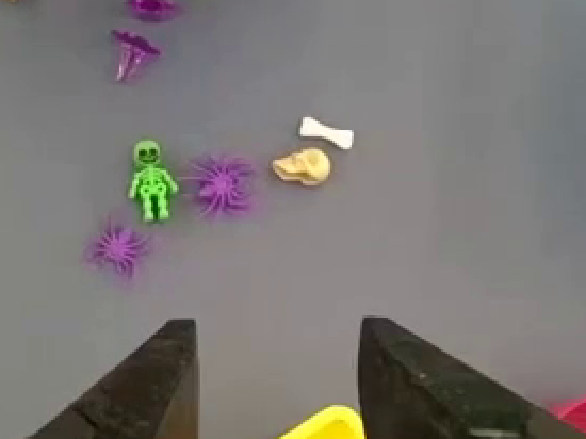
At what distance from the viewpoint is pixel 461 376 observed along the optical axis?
0.08m

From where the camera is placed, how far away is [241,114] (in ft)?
1.04

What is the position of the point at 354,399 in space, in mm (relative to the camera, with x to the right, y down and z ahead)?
(26, 78, 305)

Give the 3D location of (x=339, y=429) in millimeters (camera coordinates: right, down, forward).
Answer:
(16, 76, 252)

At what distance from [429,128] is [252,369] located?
0.14m

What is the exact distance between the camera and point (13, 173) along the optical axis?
0.944ft

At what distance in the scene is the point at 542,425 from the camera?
7.3 centimetres

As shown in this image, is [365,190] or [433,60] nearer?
[365,190]

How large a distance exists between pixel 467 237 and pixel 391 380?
0.810 ft

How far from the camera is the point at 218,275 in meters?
0.30

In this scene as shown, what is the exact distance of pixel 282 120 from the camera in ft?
1.05

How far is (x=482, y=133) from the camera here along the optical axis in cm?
34.5

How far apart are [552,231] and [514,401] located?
28.4cm

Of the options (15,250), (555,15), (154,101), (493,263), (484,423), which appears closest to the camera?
(484,423)

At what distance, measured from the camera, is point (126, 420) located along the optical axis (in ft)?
0.22

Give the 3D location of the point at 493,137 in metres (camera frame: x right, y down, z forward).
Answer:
(0.094, -0.039, 0.346)

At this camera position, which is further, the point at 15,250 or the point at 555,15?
the point at 555,15

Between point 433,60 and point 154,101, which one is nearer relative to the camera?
point 154,101

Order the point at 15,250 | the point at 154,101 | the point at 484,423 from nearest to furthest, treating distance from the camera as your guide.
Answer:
the point at 484,423 → the point at 15,250 → the point at 154,101

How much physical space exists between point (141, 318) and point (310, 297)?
7.4 centimetres

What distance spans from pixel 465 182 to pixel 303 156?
0.268ft

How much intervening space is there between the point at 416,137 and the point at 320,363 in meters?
0.12

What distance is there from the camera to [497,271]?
1.092 feet
